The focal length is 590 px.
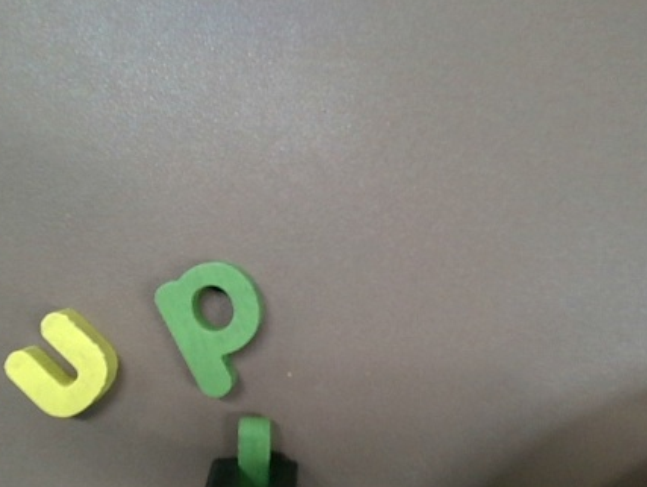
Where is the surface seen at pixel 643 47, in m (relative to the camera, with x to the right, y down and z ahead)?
(0.083, -0.050, 0.159)

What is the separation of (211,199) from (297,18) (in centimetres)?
5.3

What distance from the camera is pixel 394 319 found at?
6.14 inches

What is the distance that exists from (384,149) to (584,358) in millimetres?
76

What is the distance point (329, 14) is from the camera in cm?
15.8

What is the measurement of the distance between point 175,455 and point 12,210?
8.0 centimetres

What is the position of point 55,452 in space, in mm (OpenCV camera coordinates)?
(-74, 58, 154)

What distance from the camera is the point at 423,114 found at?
0.518 ft

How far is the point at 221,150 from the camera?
0.157 meters

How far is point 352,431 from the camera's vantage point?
15.5 cm

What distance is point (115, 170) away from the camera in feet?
0.514

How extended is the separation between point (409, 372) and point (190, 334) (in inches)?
2.31

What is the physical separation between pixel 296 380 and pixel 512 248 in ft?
0.220

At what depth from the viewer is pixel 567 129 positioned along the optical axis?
6.22 inches

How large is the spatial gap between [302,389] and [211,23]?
0.328 feet

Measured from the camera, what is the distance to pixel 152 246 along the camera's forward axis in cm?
15.6

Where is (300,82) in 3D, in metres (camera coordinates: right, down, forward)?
(-0.006, -0.042, 0.158)

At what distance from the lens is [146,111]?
6.19 inches
